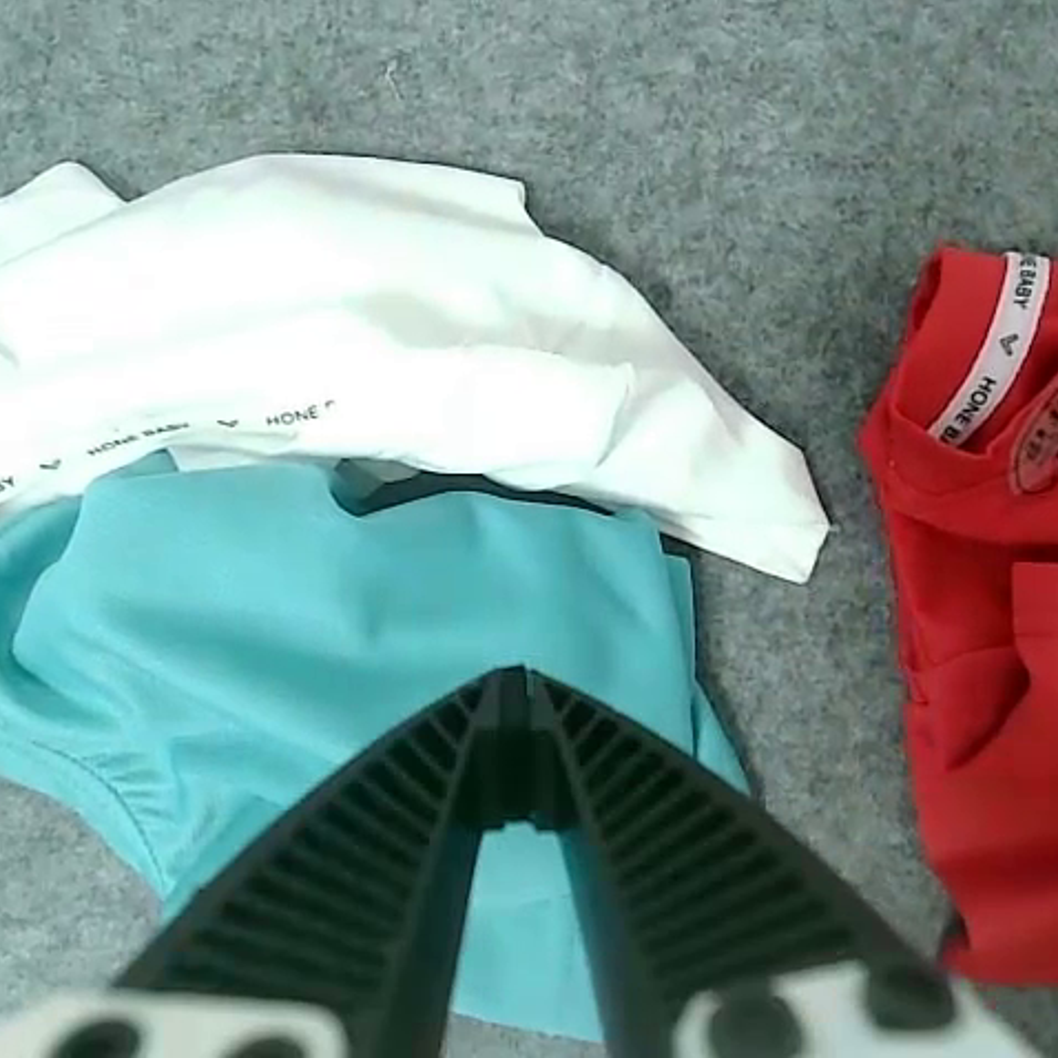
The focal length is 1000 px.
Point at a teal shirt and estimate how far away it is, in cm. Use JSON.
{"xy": [162, 649], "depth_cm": 20.7}
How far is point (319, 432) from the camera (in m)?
0.231
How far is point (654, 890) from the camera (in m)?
0.090
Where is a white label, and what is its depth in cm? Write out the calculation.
Location: (1003, 350)
Endpoints: (954, 445), (1039, 254)
Span in pixels = √((1039 - 954)² + (445 - 254)²) = 209 px
Real span ≈ 5.1 cm
Depth = focal length · real span / span in pixels = 1000 · 5.1 / 209 = 24.4 cm
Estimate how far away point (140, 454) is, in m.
0.240
